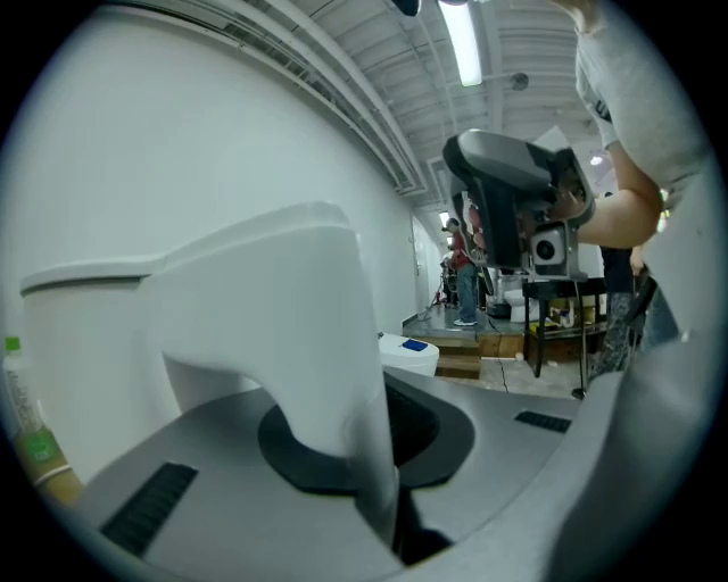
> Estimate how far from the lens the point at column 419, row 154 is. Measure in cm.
176.3
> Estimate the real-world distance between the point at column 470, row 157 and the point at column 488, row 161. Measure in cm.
1.1
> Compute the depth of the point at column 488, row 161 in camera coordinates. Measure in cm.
7.2
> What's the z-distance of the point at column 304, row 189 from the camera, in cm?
88.3
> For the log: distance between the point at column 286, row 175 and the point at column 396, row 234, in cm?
151.8
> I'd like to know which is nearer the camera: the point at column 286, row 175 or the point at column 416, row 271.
point at column 286, row 175
